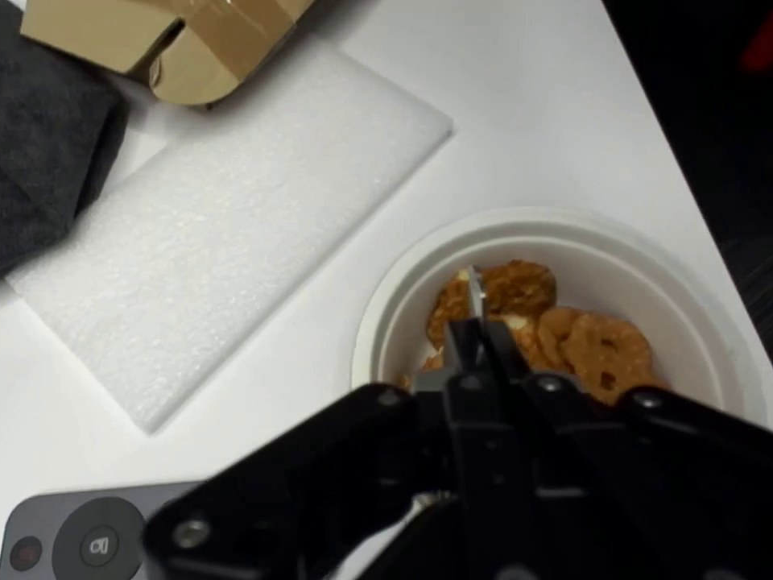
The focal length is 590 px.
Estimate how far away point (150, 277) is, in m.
0.300
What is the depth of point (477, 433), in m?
0.102
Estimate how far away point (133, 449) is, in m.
0.272
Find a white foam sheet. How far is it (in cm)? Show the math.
Location: (248, 217)
Endpoints: (78, 357), (384, 79)
Apparent size = sqrt((384 - 78)^2 + (357 - 79)^2) = 413 px
Actual size: about 23.2 cm
Distance = focal length * actual size / apparent size = 590 * 23.2 / 413 = 33.1 cm
